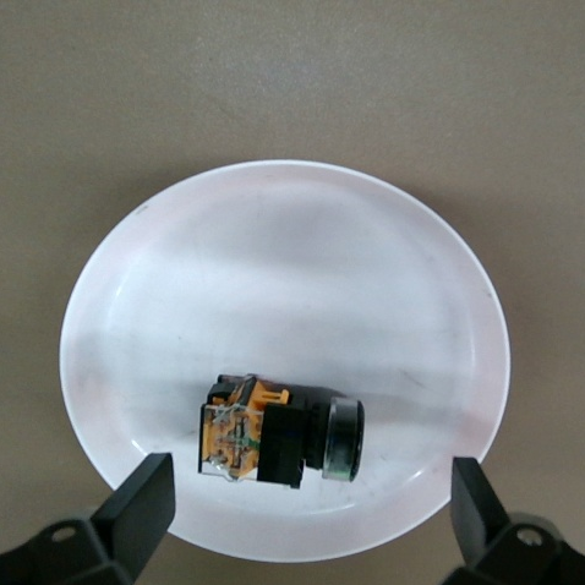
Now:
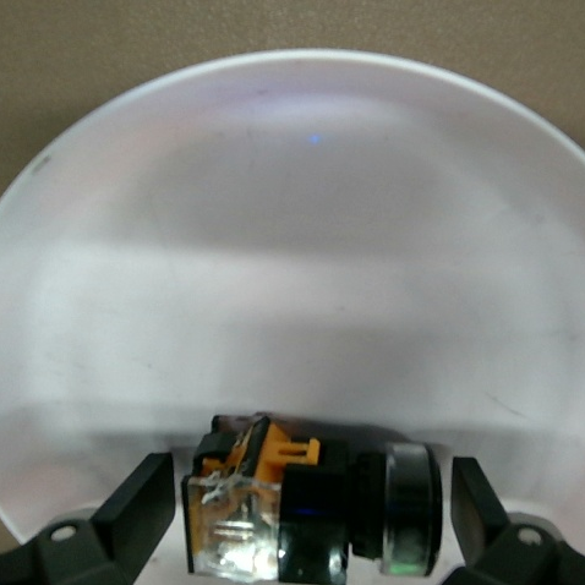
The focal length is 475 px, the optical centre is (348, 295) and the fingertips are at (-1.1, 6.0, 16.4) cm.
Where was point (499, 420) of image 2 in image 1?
[406, 386]
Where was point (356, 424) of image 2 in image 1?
[313, 385]
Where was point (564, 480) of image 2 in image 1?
[447, 428]
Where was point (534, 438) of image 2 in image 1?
[429, 400]
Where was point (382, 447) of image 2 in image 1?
[329, 400]
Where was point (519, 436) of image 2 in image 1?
[419, 398]
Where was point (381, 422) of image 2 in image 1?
[329, 385]
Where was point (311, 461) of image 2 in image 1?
[282, 401]
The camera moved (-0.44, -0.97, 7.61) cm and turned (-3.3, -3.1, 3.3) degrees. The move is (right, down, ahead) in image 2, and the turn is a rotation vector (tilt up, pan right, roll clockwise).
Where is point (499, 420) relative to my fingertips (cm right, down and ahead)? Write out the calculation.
Same point in image 1: (406, 386)
Lens distortion: small
Corrected for the turn = (406, 386) rotated by (3.3, 3.1, -3.3) degrees = (436, 354)
Shift in y = 354 - 420 = -66 px
Pixels from centre = 354 - 295 = 59 px
Depth = (focal length · move down - pixels from centre · move ahead) / shift = (475 · (-0.97) - 59 · 7.61) / (-66) = (-460.75 - 448.99) / (-66) = -909.74 / (-66) = 13.8 cm
Right of the camera = (x - centre x) · depth / focal length = (499 - 348) · 13.8 / 475 = 4.4 cm
Down from the camera = (y - centre y) · depth / focal length = (420 - 295) · 13.8 / 475 = 3.6 cm
From the fingertips = (right, down, depth) - fingertips = (4.4, 3.6, 13.8) - (-1.1, 6.0, 16.4) = (5.5, -2.4, -2.6) cm
Between the fingers? no
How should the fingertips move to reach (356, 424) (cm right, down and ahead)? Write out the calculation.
Same point in image 1: (313, 385)
Lens distortion: small
Corrected for the turn = (313, 385) rotated by (3.3, 3.1, -3.3) degrees = (343, 358)
Shift in y = 358 - 424 = -66 px
Pixels from centre = 358 - 295 = 63 px
Depth = (focal length · move down - pixels from centre · move ahead) / shift = (475 · (-0.97) - 63 · 7.61) / (-66) = (-460.75 - 479.43) / (-66) = -940.18 / (-66) = 14.2 cm
Right of the camera = (x - centre x) · depth / focal length = (356 - 348) · 14.2 / 475 = 0.2 cm
Down from the camera = (y - centre y) · depth / focal length = (424 - 295) · 14.2 / 475 = 3.9 cm
From the fingertips = (right, down, depth) - fingertips = (0.2, 3.9, 14.2) - (-1.1, 6.0, 16.4) = (1.3, -2.1, -2.2) cm
Between the fingers? no
